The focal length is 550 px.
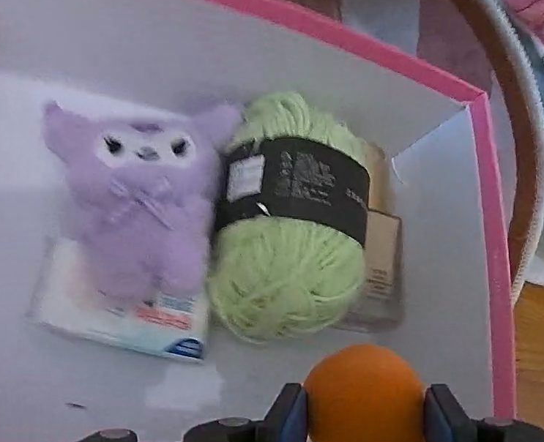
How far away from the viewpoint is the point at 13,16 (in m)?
0.232

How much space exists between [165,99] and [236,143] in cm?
5.9

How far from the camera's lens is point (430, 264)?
28.1 centimetres

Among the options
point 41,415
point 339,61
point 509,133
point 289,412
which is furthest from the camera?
point 509,133

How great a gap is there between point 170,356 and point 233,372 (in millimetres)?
41

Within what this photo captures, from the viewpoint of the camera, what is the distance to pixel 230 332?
27.7 cm

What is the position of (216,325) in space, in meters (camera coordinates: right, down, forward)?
(-0.029, 0.052, 0.275)

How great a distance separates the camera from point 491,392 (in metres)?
0.214

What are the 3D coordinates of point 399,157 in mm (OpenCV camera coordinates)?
(78, -40, 331)

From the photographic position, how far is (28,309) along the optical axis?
24.2cm

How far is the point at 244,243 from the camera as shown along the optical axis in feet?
0.789

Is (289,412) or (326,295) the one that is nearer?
(289,412)

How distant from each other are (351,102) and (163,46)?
104 mm

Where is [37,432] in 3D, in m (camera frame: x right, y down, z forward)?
(-0.113, 0.094, 0.224)

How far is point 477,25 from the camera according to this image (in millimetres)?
275

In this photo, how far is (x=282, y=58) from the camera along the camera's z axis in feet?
0.850

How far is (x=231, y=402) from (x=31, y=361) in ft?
0.339

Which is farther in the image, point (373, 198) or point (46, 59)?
point (373, 198)

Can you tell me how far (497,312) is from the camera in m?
0.227

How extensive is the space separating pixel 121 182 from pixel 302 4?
0.613 ft

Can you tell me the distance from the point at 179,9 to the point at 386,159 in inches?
6.42

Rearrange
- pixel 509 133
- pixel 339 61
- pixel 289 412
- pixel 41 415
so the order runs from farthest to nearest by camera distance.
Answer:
pixel 509 133, pixel 339 61, pixel 41 415, pixel 289 412

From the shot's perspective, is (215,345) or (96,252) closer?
(96,252)
